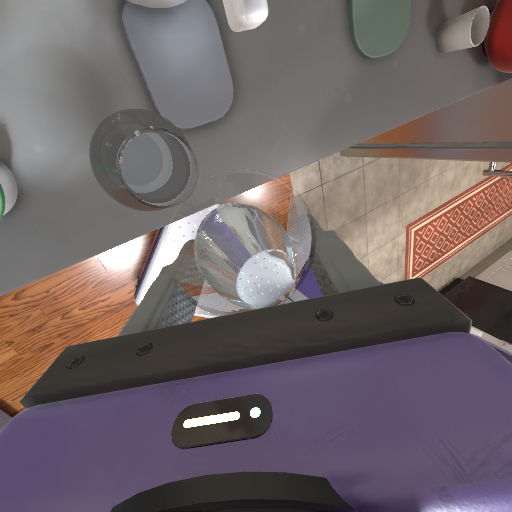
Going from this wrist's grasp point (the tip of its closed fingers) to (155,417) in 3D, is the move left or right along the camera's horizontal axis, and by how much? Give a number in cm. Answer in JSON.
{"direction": "left", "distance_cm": 1.6}

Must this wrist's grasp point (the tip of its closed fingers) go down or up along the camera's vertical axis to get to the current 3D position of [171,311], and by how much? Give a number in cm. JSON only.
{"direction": "down", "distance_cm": 3.5}

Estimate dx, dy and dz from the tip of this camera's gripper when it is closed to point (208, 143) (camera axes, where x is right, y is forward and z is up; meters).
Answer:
(-0.064, 0.182, 0.151)

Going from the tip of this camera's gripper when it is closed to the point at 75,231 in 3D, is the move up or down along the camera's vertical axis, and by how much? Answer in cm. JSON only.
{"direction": "up", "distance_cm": 2.2}

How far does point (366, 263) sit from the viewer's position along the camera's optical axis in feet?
6.384

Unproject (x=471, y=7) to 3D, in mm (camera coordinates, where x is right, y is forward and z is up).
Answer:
(425, 506, 490)

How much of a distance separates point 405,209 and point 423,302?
7.205ft

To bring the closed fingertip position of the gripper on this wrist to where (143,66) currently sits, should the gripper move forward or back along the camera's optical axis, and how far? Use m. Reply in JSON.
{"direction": "forward", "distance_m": 0.111}

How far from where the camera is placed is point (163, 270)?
14.5 cm

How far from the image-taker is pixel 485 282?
2.516m

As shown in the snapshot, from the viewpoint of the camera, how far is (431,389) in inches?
1.74

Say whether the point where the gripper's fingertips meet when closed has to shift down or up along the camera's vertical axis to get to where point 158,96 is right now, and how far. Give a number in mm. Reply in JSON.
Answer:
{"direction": "up", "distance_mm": 185}

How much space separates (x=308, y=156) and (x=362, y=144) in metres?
1.006

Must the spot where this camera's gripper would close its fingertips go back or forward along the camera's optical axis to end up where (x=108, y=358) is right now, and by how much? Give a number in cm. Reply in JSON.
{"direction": "back", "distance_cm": 11.4}

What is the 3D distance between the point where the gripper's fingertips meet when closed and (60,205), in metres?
0.273

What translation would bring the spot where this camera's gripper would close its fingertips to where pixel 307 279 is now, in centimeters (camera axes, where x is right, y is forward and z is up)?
(22.7, 92.7, -11.1)

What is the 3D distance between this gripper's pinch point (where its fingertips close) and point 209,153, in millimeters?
242

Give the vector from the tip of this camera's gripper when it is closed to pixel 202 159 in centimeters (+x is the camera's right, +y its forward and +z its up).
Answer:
(-7.4, 18.6, 13.0)

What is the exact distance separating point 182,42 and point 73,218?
0.827 ft

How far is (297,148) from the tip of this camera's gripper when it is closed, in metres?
0.314
